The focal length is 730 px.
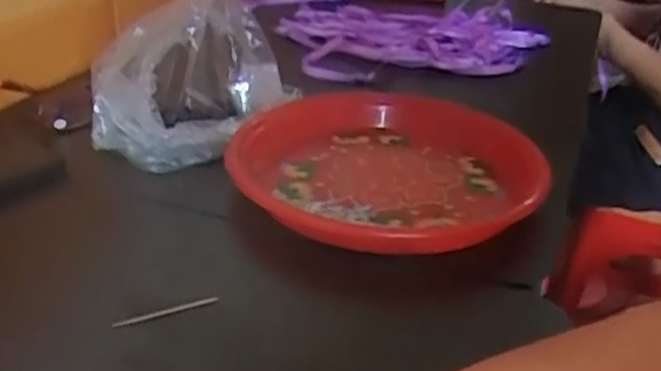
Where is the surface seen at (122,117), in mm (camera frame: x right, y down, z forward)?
(-147, -49, 529)

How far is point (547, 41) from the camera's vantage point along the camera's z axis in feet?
3.025

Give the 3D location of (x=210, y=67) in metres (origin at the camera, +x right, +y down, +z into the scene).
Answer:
(-0.101, -0.099, 0.625)

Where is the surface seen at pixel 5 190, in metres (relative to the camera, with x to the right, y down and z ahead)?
(-0.244, 0.004, 0.564)

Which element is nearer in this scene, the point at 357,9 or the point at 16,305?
the point at 16,305

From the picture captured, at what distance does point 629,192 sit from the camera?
1116 millimetres

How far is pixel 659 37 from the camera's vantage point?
1.125 metres

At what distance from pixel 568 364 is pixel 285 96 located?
0.387 metres

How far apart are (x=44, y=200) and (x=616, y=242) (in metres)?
0.940

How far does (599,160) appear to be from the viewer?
112.5 centimetres

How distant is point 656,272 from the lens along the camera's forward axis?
5.109 feet

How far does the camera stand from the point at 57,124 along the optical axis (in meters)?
0.614

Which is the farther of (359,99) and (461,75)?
(461,75)

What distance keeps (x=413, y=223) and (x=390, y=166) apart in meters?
0.087

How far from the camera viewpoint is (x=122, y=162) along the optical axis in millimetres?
563

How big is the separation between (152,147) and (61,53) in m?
0.242

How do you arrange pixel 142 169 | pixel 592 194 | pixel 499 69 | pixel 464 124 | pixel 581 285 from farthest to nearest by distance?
pixel 581 285
pixel 592 194
pixel 499 69
pixel 464 124
pixel 142 169

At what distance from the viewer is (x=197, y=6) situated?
22.69 inches

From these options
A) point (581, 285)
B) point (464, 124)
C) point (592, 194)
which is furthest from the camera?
point (581, 285)

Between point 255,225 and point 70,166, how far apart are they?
16.5cm

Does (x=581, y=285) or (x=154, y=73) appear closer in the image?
(x=154, y=73)

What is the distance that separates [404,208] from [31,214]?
0.281 metres

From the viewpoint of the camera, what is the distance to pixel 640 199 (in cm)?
112.9
